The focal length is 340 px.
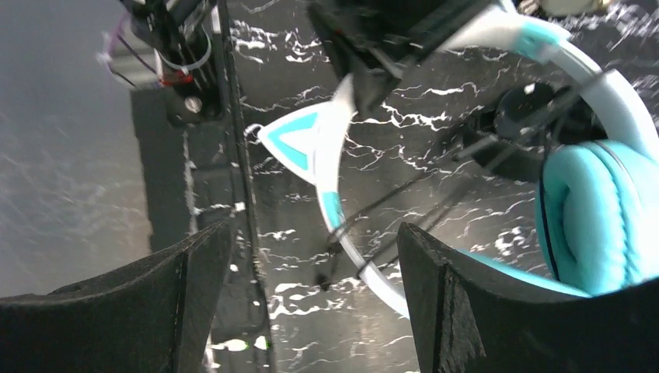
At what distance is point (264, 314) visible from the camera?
40.5 cm

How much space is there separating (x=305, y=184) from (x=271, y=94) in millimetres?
130

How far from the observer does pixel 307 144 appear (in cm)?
21.2

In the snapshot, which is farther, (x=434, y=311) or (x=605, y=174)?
(x=605, y=174)

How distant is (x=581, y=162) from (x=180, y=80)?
436mm

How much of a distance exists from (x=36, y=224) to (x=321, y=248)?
0.34 meters

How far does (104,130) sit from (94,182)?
67mm

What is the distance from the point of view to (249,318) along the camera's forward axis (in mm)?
402

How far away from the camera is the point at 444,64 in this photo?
0.49 metres

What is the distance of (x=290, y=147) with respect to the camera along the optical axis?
0.702 feet

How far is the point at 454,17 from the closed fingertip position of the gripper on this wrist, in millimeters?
115

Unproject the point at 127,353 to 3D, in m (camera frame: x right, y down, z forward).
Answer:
(-0.042, 0.034, 0.070)

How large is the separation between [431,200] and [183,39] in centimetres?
35.1

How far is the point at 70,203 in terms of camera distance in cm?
40.0

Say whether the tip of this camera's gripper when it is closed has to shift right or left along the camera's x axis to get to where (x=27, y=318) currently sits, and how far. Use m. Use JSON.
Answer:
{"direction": "left", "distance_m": 0.035}

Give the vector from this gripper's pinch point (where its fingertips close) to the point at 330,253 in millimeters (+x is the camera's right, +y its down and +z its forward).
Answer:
(9, 62, 275)

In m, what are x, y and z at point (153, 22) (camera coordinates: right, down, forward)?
(-0.171, -0.163, 0.323)

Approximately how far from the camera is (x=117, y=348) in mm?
67

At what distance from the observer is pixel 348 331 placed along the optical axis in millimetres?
411

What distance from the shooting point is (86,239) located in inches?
15.56

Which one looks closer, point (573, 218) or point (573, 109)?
point (573, 218)

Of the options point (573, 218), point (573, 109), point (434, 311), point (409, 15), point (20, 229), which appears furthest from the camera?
point (573, 109)

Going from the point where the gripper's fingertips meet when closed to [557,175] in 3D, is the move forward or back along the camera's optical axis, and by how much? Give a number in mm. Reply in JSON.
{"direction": "forward", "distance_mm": 33}

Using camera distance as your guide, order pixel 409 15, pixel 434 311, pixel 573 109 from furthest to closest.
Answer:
pixel 573 109 > pixel 409 15 > pixel 434 311

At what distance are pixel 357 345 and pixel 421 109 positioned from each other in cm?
32.3

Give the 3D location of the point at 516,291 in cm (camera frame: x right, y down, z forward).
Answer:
(3.7, 2.0, 6.7)

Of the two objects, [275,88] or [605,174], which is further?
[275,88]
